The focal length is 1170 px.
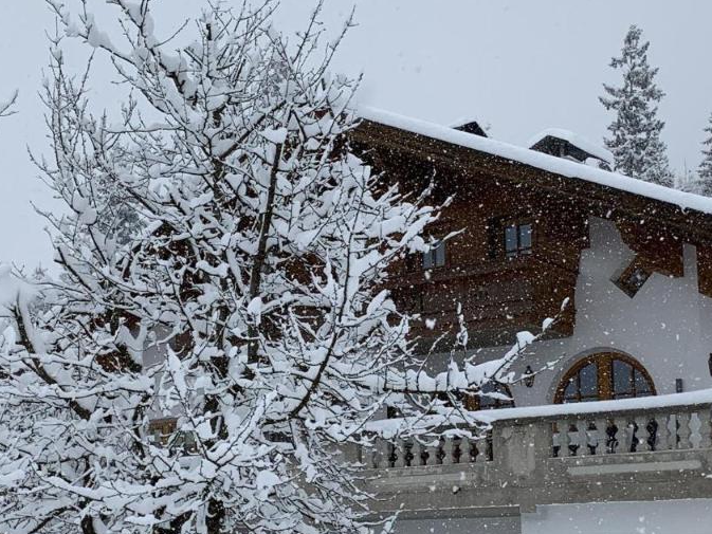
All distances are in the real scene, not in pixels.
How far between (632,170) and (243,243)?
41657mm

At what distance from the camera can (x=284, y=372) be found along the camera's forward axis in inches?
463

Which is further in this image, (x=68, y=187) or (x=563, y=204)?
(x=563, y=204)

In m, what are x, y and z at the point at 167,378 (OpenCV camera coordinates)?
(-1.96, 1.15, 12.09)

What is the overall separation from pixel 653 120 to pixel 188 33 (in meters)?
22.0

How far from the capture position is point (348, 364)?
12.3m

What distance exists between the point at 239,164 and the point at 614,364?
9202 millimetres

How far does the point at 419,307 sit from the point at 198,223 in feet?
28.0

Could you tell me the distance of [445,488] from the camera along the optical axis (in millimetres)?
17841

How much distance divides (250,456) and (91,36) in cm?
517

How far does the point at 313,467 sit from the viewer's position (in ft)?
40.1

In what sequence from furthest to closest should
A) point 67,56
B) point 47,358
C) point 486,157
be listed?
1. point 486,157
2. point 67,56
3. point 47,358

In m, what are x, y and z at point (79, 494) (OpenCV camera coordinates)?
(-2.61, 2.15, 10.93)

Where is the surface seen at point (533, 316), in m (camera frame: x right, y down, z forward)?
(2.99, 0.84, 19.59)

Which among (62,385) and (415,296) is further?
(415,296)

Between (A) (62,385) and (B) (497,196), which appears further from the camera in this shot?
(B) (497,196)

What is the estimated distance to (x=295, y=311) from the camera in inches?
691

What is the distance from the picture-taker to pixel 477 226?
68.9 feet

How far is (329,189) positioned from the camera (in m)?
14.2

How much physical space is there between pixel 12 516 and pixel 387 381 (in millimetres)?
4401

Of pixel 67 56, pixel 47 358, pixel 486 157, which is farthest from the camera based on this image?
pixel 486 157

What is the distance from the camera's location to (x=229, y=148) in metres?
13.1

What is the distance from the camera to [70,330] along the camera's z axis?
14.3 m
